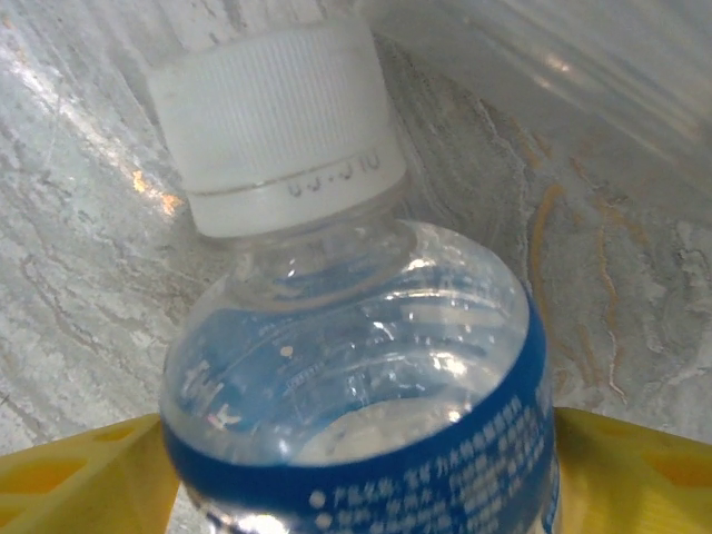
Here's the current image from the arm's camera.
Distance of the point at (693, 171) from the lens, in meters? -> 0.098
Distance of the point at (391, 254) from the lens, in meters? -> 0.088
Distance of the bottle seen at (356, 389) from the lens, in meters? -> 0.069
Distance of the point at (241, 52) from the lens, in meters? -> 0.069
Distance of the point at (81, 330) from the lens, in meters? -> 0.107
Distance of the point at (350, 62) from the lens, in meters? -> 0.074
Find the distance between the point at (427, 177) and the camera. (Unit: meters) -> 0.096
